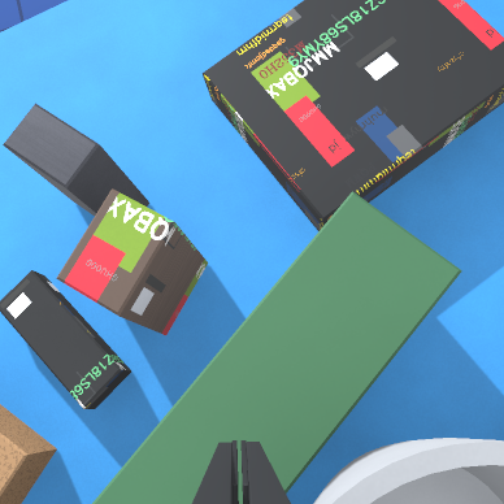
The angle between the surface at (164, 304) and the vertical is 0°.
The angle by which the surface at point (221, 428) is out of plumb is 90°.
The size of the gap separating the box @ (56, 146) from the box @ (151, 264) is 1.2cm.
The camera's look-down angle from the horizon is 76°.
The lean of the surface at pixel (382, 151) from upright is 90°.
